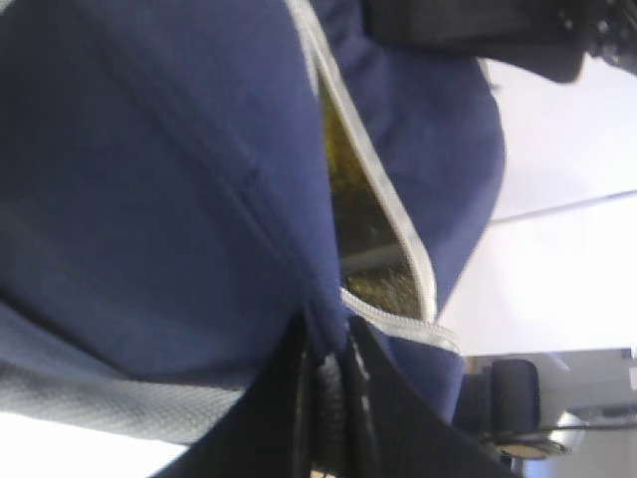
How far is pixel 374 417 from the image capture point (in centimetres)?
7.5

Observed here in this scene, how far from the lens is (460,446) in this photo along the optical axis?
2.66 inches

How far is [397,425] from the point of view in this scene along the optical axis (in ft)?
0.239

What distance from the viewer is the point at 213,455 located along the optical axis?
65 millimetres

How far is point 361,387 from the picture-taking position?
0.278 feet

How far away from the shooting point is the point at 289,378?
87 mm

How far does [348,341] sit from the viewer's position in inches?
3.99

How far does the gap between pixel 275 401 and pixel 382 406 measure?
17mm

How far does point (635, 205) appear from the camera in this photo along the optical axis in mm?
609

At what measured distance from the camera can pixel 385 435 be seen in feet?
0.230

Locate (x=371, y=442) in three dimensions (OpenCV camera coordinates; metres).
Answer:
(0.007, 0.031, 0.069)

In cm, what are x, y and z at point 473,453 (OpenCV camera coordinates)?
(2.1, 3.1, 6.6)

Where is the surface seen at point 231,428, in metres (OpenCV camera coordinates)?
(-0.013, 0.030, 0.072)
